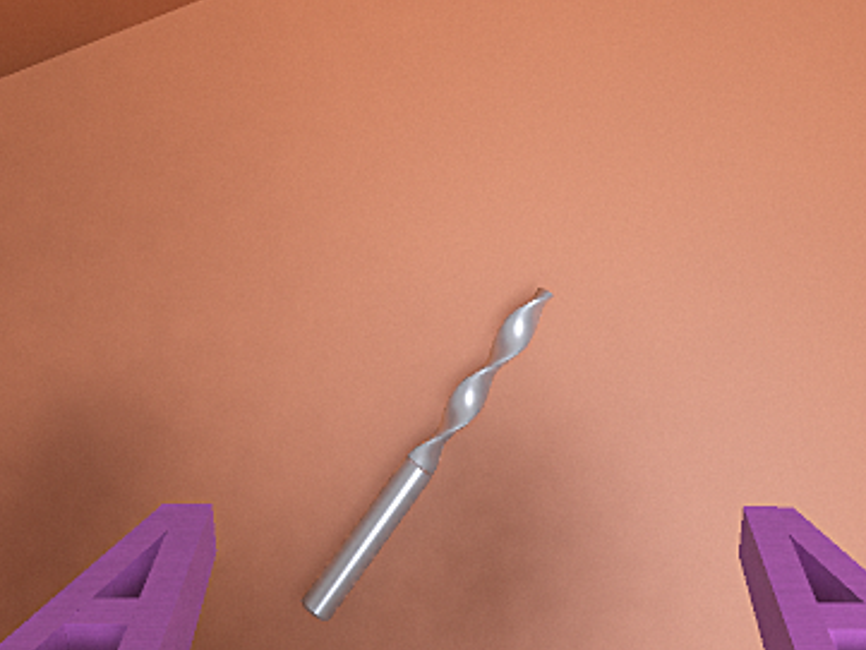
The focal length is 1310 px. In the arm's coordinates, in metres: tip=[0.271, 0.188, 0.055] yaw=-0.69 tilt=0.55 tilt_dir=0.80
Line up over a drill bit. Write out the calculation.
Drill bit: at (418, 466)
Where the gripper would land: (452, 489)
Offset right in the picture ≈ -0.005 m
Offset up in the picture ≈ 0.005 m
Picture right, in the arm's axes = (cos(yaw), sin(yaw)) = (cos(-0.69), sin(-0.69)) = (0.771, -0.637)
Picture up, in the arm's axes = (-sin(yaw), cos(yaw)) = (0.637, 0.771)
Move = offset right * picture right + offset up * picture up = -0.005 * (0.771, -0.637) + 0.005 * (0.637, 0.771) = (-0.001, 0.007) m
Goal = tip + move = (0.271, 0.188) + (-0.001, 0.007) = (0.270, 0.195) m
Length of the move = sqrt((-0.001)^2 + 0.007^2) = 0.007 m
Lined up to begin with (within 0.02 m)? 0.007 < 0.02, so yes
